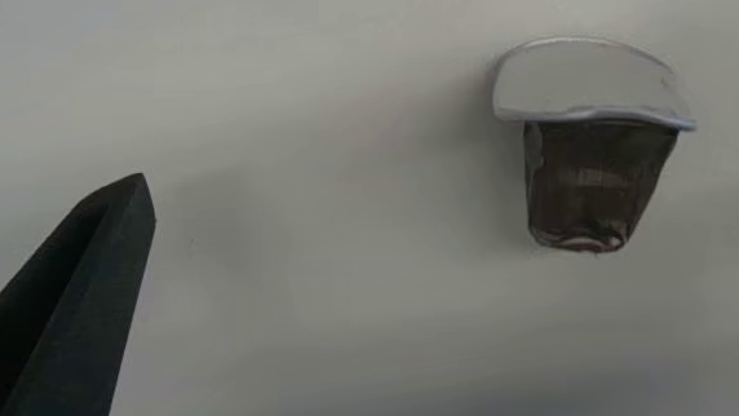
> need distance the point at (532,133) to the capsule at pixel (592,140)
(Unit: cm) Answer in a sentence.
Between the point at (532,133) and the capsule at pixel (592,140), the distance is 0.9 cm.
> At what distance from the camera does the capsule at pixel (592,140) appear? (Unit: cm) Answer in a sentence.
The distance between the lens and the capsule at pixel (592,140) is 11.7 cm.
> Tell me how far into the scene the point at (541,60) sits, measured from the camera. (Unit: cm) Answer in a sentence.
From where the picture was taken, the point at (541,60) is about 13.2 cm away.
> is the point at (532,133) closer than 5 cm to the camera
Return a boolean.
false
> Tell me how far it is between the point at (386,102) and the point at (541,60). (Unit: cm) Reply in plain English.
Straight-line distance, the point at (386,102) to the point at (541,60): 2.8 cm.
